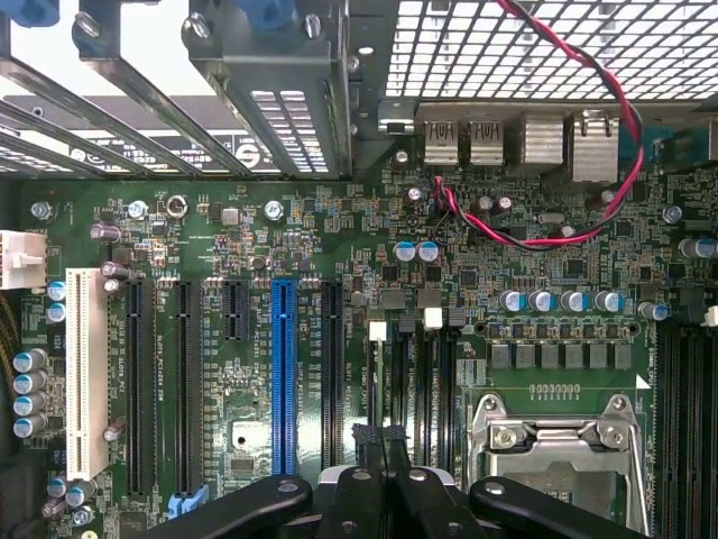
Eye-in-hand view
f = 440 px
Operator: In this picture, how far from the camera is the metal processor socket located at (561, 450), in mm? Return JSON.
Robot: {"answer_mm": 184}
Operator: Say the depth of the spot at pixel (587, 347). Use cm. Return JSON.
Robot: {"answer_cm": 18.8}
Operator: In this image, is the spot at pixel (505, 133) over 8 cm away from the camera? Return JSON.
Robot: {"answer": true}
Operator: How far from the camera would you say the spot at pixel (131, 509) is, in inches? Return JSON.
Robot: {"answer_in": 7.5}
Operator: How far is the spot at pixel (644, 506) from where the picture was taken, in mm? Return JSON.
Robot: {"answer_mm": 188}
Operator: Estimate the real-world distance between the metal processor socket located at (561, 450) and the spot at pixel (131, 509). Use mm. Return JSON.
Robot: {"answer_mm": 187}
